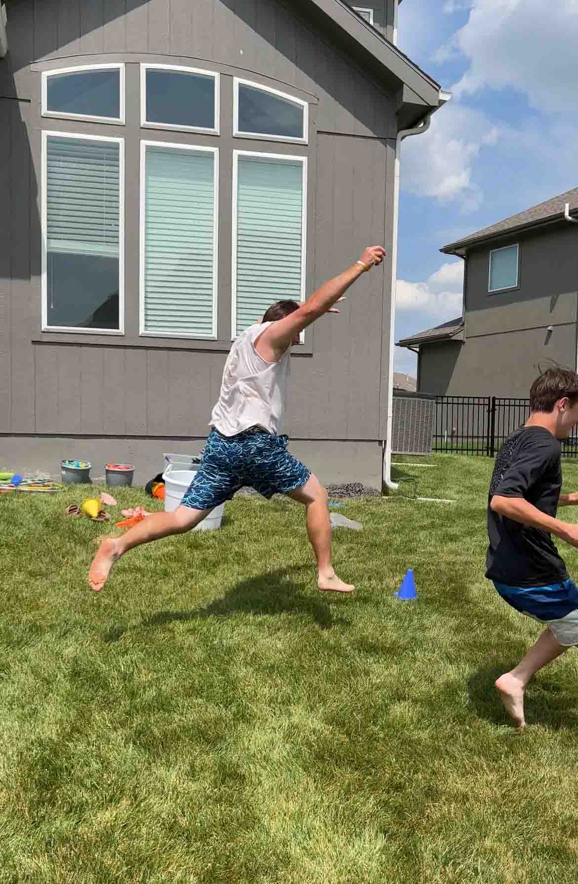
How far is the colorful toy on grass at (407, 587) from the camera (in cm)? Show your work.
Opposite edges: (407, 569), (407, 601)
Actual size ≈ 22.1 cm
Size in pixels = 601 - 569 = 32 px
Focal length ≈ 680 px
Depth = focal length × actual size / size in pixels = 680 × 22.1 / 32 = 469.6 cm
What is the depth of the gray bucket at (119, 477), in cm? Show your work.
Opposite edges: (104, 474), (133, 474)
Actual size ≈ 34.7 cm
Size in pixels = 133 - 104 = 29 px
Depth = focal length × actual size / size in pixels = 680 × 34.7 / 29 = 813.7 cm
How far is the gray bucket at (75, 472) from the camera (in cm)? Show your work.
Opposite edges: (60, 471), (90, 471)
Actual size ≈ 35.5 cm
Size in pixels = 90 - 60 = 30 px
Depth = focal length × actual size / size in pixels = 680 × 35.5 / 30 = 804.7 cm
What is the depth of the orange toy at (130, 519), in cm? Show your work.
Opposite edges: (116, 527), (144, 515)
Actual size ≈ 28.4 cm
Size in pixels = √((144 - 116)² + (527 - 515)²) = 30 px
Depth = focal length × actual size / size in pixels = 680 × 28.4 / 30 = 643.7 cm
